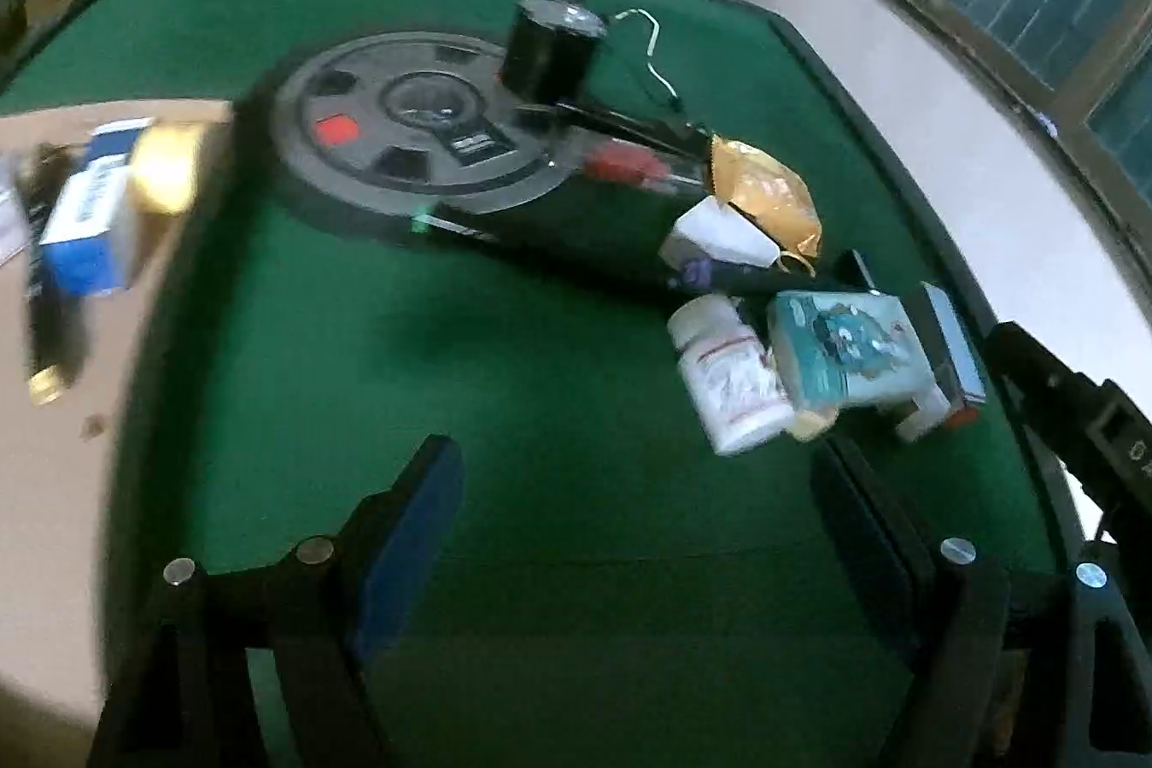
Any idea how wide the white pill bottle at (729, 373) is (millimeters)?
approx. 35 mm
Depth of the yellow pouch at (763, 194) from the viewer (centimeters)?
approx. 27.9 cm
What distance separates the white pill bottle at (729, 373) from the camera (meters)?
approx. 0.196 m
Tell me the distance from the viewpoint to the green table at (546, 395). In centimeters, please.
approx. 19.2 cm
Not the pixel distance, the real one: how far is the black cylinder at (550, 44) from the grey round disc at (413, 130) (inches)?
approx. 3.7 in
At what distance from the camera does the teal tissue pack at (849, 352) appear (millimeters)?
approx. 211 mm
